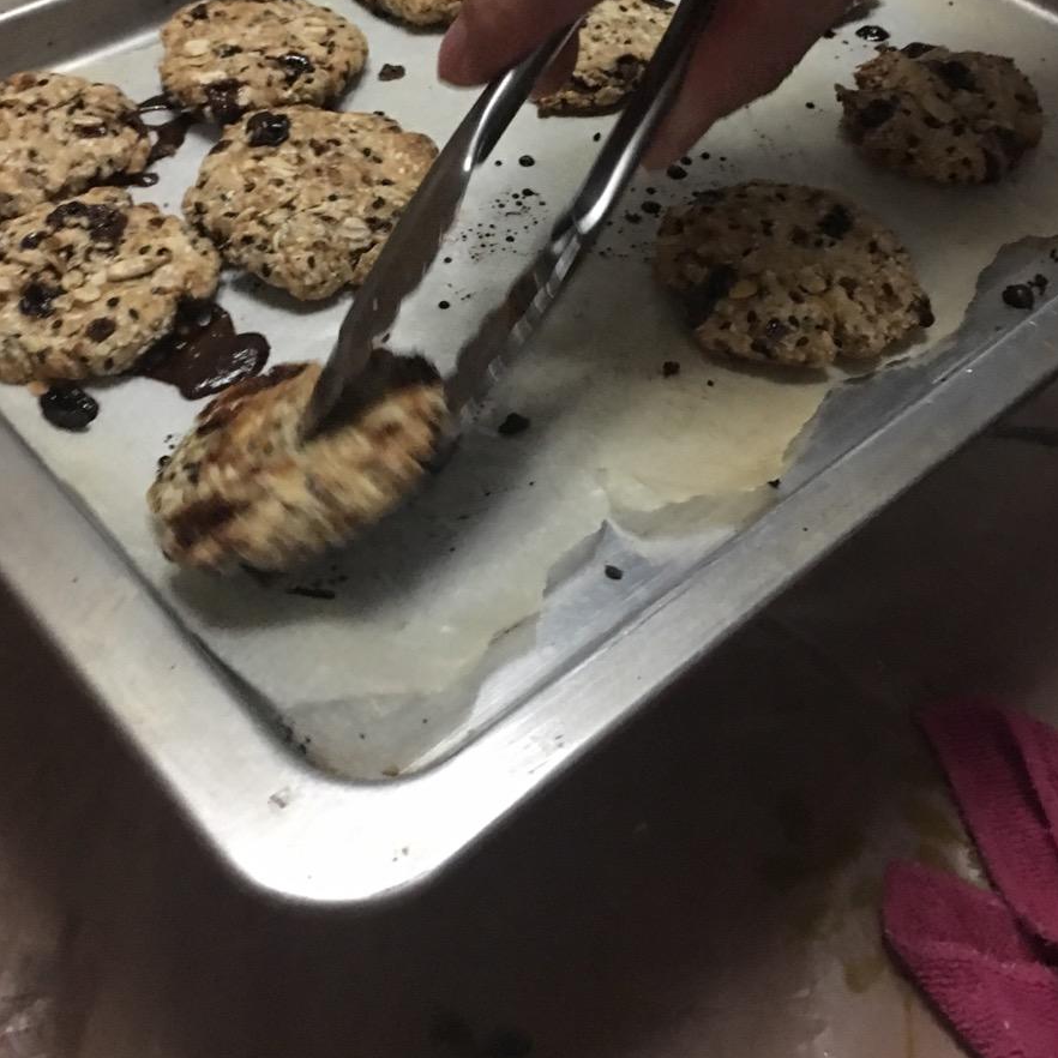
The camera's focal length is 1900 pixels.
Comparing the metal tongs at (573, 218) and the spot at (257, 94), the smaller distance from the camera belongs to the metal tongs at (573, 218).
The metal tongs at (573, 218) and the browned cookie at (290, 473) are 8 centimeters apart.
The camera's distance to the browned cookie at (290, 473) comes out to 40 centimeters.
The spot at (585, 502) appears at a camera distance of 43 centimeters.
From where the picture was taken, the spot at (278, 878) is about 33 centimeters away.
